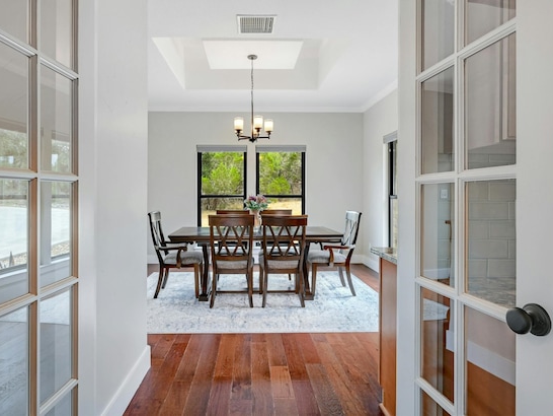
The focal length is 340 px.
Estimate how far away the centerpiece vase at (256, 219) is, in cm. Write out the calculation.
Endpoints: (254, 210), (259, 230)
Physical span ~ 29.1 cm
Span in the image = sqrt((259 - 254)**2 + (230 - 210)**2) = 21 px
Depth = focal length * physical span / span in the image = 340 * 29.1 / 21 = 471.1 cm
